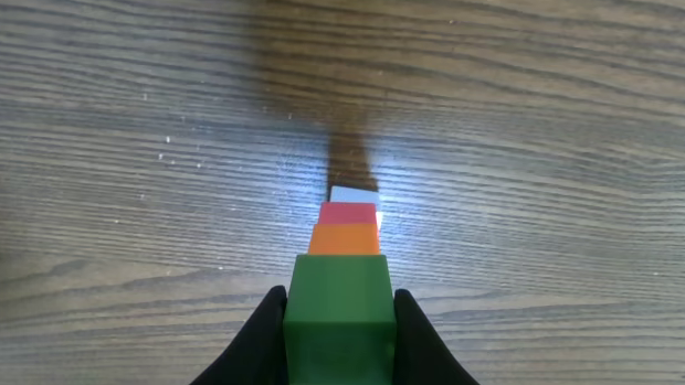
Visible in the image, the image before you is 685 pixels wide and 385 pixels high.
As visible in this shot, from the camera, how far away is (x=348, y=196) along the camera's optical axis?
195 mm

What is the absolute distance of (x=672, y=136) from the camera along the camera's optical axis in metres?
0.183

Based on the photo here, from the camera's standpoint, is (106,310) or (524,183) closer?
(524,183)

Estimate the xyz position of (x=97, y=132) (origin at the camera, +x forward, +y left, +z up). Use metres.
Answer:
(0.187, 0.127, 0.031)

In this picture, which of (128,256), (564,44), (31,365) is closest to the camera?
(564,44)

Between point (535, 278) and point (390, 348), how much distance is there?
0.175 metres

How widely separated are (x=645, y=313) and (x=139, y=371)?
13.28 inches

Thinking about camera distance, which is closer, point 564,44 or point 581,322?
point 564,44

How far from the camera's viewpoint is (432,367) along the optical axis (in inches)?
2.39

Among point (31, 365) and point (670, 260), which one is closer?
point (670, 260)

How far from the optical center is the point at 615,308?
223 millimetres

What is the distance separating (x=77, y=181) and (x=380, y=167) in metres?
0.165

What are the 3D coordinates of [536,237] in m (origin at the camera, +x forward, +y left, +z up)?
(0.205, -0.111, -0.026)

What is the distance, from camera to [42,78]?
17.7 centimetres

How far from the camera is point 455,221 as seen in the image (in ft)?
0.664

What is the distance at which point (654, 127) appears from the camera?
18.1 cm

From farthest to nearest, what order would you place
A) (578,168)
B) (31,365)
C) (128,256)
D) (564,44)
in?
1. (31,365)
2. (128,256)
3. (578,168)
4. (564,44)

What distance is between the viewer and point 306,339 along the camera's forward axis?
7.4 cm

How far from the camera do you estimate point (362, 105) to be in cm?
18.0

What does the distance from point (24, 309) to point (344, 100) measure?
0.797 ft

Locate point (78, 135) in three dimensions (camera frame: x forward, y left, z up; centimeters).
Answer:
(18.8, 13.7, 3.0)

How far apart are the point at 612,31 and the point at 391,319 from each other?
7.00 inches

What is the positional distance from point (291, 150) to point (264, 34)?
5.6 cm
